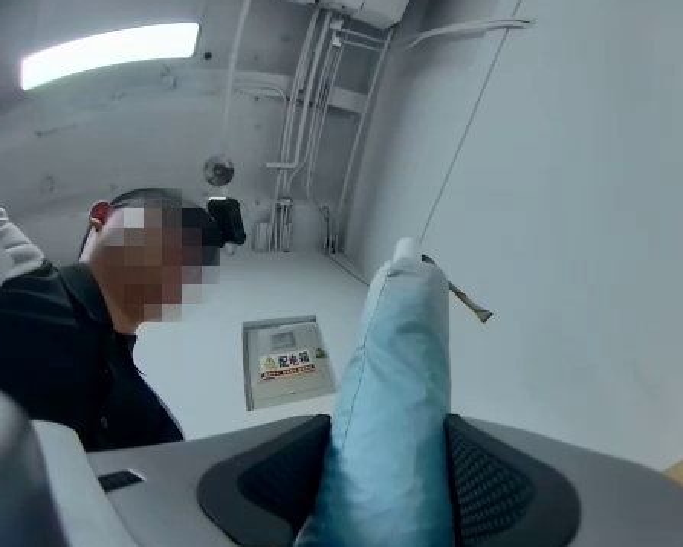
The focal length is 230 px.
The picture puts the spot at pixel (196, 176) at a depth of 5 ft.
From the viewpoint of this photo, the spot at pixel (339, 258) is 7 ft away.
The direct distance between the spot at pixel (498, 297) and the spot at pixel (427, 156) works out to 3 ft.
Of the spot at pixel (427, 156) and the spot at pixel (501, 399), nearest the camera position is the spot at pixel (501, 399).
The spot at pixel (220, 150) sits deeper in the scene than the spot at pixel (498, 297), by 3 ft.
The direct distance between the spot at pixel (196, 176) and the spot at pixel (220, 150) works out to 1 ft.
The estimated distance from the spot at pixel (339, 258) to the spot at pixel (391, 181) is 3 ft.
Looking through the camera, the spot at pixel (391, 181) is about 5 ft away.
